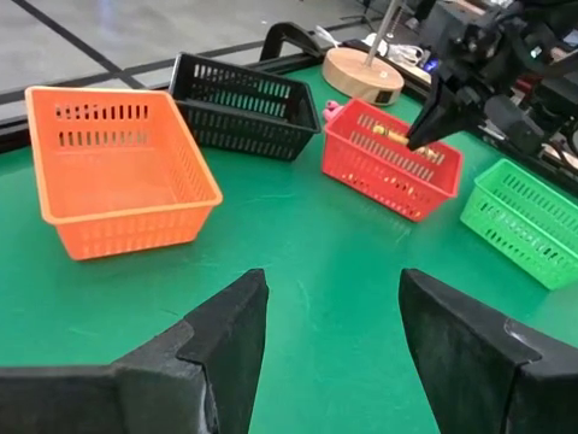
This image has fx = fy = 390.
Give the depth of pixel 373,118 relative to the camera.
(A) 12.3 inches
(B) 19.1 inches
(C) 29.5 inches
(D) 45.6 inches
B
Give the depth of pixel 21,211 relative to the camera.
(A) 11.6 inches
(B) 24.4 inches
A
Give the depth of pixel 359,179 relative to the camera.
(A) 5.1 inches
(B) 16.8 inches
(C) 30.5 inches
(D) 9.3 inches
B
Give the depth of pixel 153,82 relative to the camera.
(A) 71.8 inches
(B) 146.0 inches
(C) 35.4 inches
A
Give the depth of pixel 379,377 relative to the camera.
(A) 11.1 inches
(B) 2.4 inches
(C) 4.0 inches
(D) 6.6 inches
A
Give the depth of pixel 429,342 relative to the camera.
(A) 0.8 inches
(B) 2.1 inches
(C) 3.4 inches
(D) 1.3 inches
C
Camera distance of pixel 237,54?
(A) 158.6 inches
(B) 89.5 inches
B
